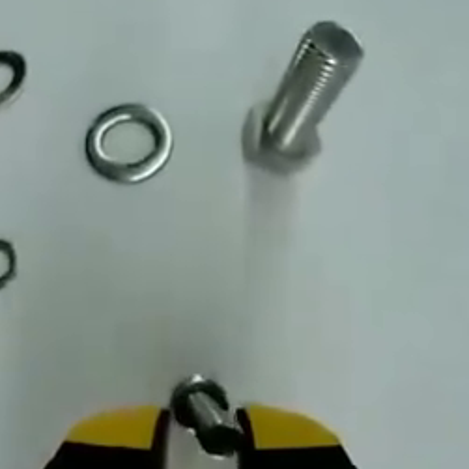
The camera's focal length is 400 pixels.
> Which way in the image would the silver washer near (x=124, y=170) need to slide to cover the large bolt near (x=281, y=141), left or right?
Right.
> If the small washer near (x=12, y=58) and the silver washer near (x=124, y=170) were both pushed leftward across the camera's view, which of the silver washer near (x=124, y=170) or the small washer near (x=12, y=58) would be in the lead?
The small washer.
> To bring the large bolt near (x=281, y=141) toward the small washer near (x=12, y=58), should the gripper drag it leftward in the image?
Yes.
